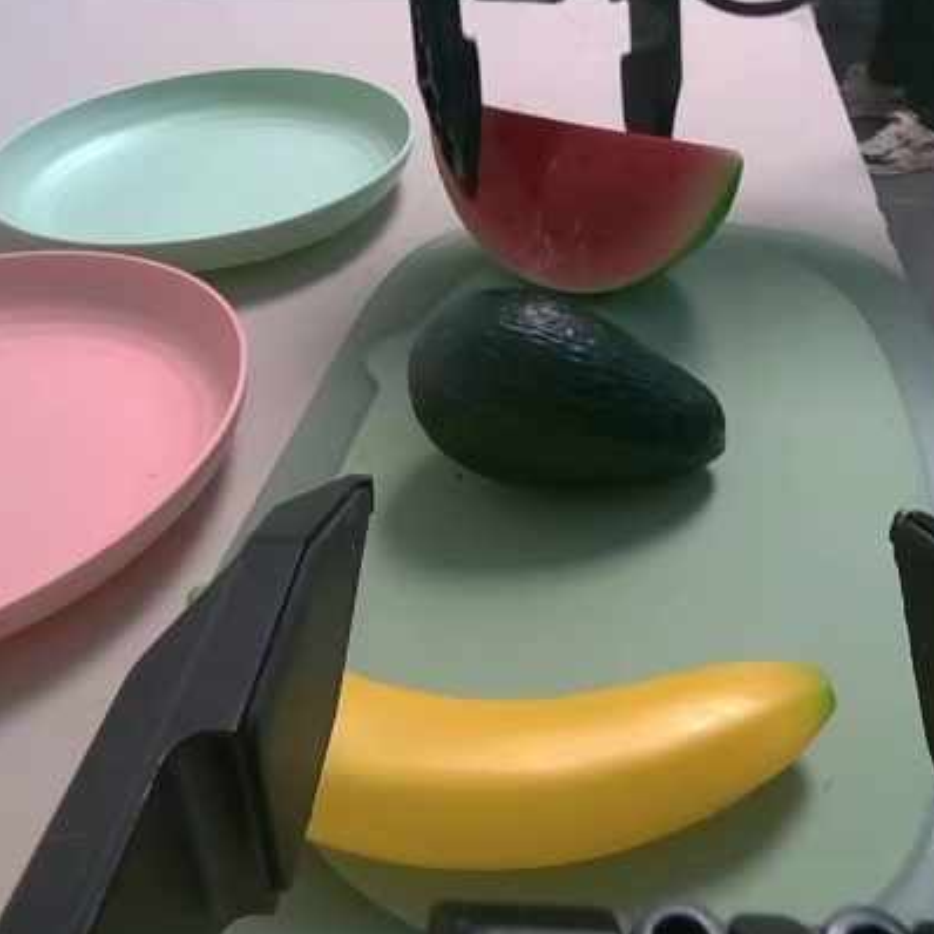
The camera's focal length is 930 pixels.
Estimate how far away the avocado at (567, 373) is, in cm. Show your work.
Real size ≈ 4.8 cm
Endpoints: (563, 484), (571, 301)
Apparent size = √((571 − 563)² + (484 − 301)²) = 183 px
Depth = focal length × real size ÷ apparent size = 930 × 4.8 ÷ 183 = 24.4 cm
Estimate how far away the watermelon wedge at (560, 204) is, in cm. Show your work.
Real size ≈ 9.8 cm
Endpoints: (445, 184), (713, 232)
Apparent size = √((713 − 445)² + (232 − 184)²) = 272 px
Depth = focal length × real size ÷ apparent size = 930 × 9.8 ÷ 272 = 33.5 cm
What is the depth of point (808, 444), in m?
0.276
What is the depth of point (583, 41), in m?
0.563
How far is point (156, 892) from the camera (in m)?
0.073
